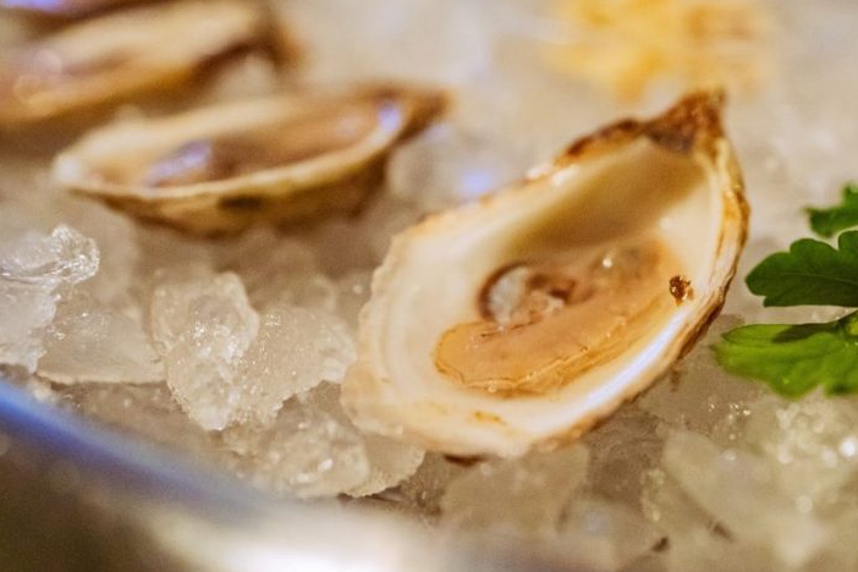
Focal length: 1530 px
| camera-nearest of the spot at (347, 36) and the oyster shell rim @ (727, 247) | oyster shell rim @ (727, 247) |
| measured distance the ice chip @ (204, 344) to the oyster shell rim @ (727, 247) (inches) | 3.2 |
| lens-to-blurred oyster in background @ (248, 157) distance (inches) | 11.2 |
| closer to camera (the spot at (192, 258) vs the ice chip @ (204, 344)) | ice chip @ (204, 344) |
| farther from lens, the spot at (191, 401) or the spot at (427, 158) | spot at (427, 158) |
